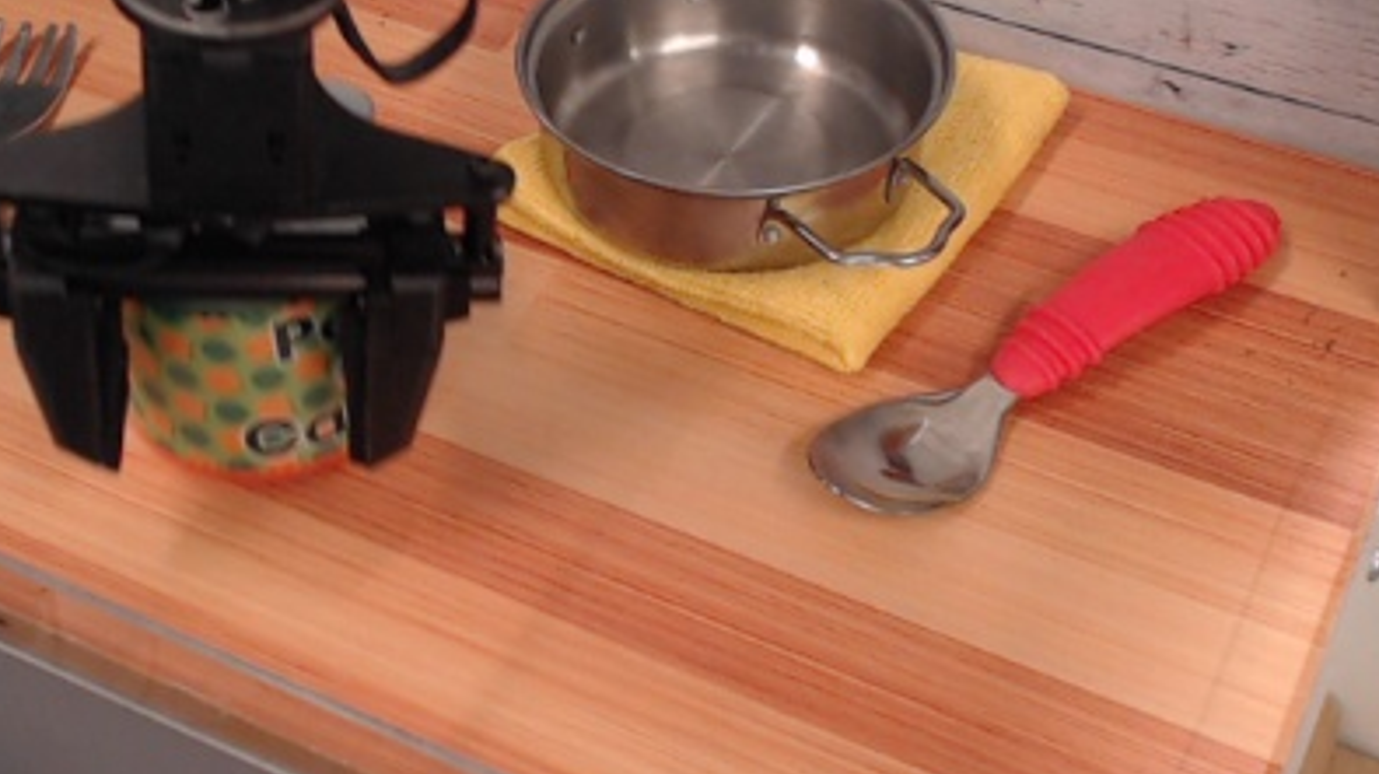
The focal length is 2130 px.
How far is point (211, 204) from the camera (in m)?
0.380
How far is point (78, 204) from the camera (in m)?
0.380
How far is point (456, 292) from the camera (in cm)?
40.8
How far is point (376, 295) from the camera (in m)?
0.394
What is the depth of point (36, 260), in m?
0.387
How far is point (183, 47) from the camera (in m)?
0.357
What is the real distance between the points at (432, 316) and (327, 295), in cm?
2.2
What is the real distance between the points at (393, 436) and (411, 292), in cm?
3.9
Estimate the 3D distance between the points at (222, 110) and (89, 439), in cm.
8.2
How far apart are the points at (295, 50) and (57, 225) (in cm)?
6.3
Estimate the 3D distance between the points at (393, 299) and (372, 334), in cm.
0.9
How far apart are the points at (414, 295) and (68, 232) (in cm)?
6.5
